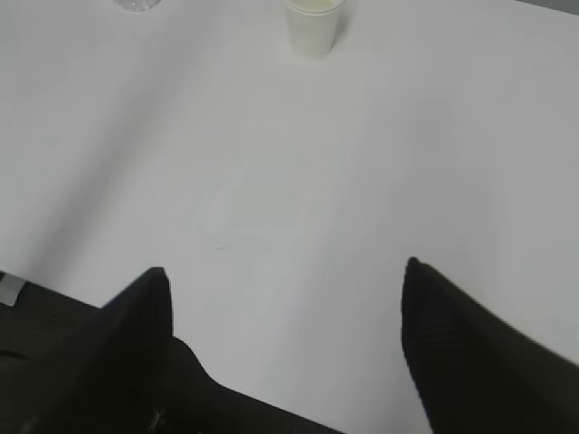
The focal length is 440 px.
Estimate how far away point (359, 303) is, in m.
0.444
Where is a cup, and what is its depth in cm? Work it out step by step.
Pixel: (313, 24)
Endpoints: (288, 29), (336, 29)
Size in pixels = 336 - 288 = 48 px
Actual size ≈ 5.9 cm
Distance from the camera = focal length · actual size / size in pixels = 440 · 5.9 / 48 = 54.1 cm
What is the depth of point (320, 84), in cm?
57.0
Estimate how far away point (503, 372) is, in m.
0.075
